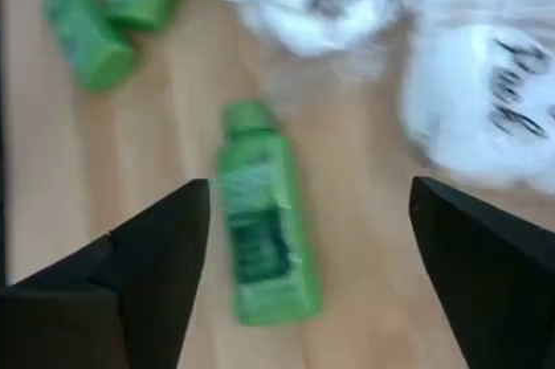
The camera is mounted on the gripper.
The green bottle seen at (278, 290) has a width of 3.2cm.
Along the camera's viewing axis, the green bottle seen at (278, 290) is 17.0cm out.
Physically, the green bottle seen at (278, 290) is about 9.4cm in length.
